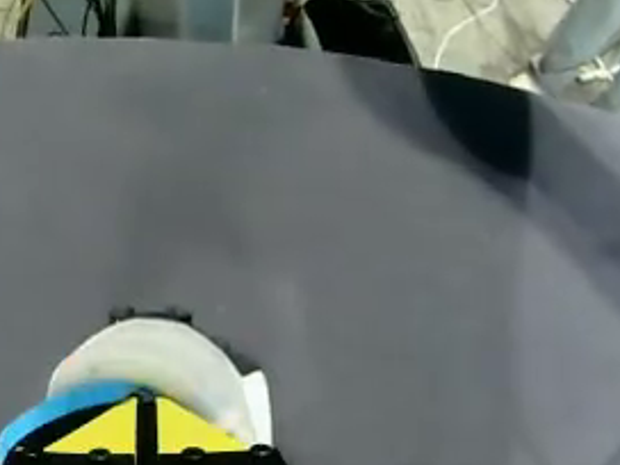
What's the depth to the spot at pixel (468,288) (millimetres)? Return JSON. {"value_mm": 266}
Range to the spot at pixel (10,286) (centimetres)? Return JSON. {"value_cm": 20.6}
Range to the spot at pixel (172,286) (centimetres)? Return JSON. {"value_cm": 22.8}
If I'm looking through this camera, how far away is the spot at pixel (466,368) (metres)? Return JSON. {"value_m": 0.249}
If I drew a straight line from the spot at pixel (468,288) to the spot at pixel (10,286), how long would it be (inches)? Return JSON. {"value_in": 9.8}
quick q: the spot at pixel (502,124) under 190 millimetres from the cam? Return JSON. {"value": false}
